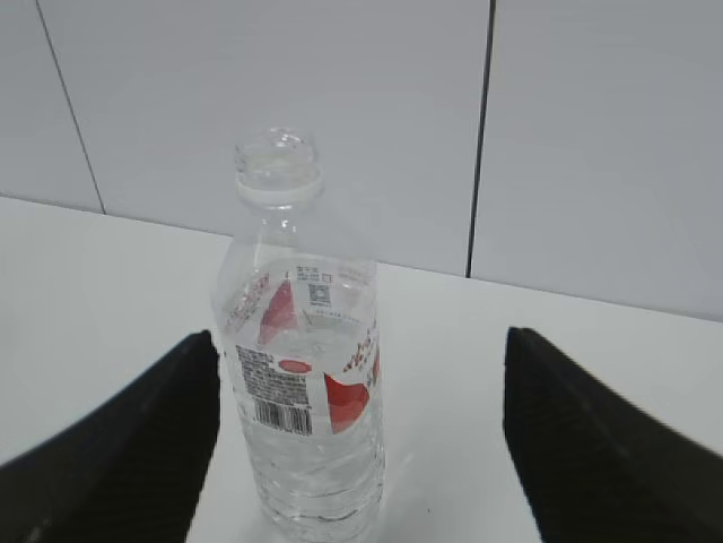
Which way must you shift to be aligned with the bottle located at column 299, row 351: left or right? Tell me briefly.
My answer: left.
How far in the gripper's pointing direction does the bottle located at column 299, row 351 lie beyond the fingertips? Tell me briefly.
80 millimeters or so.
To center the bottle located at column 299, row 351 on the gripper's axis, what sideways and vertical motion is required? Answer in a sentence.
It's 21 millimeters left and 51 millimeters down.
